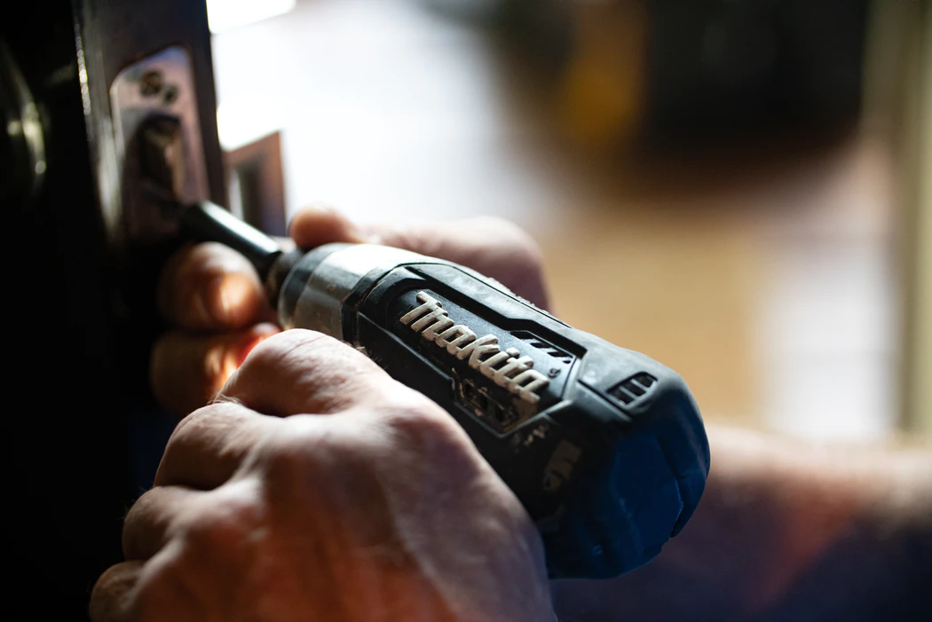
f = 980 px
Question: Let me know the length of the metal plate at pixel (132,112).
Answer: 65mm

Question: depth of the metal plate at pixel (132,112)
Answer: 328mm

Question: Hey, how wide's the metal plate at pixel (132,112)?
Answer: 30mm

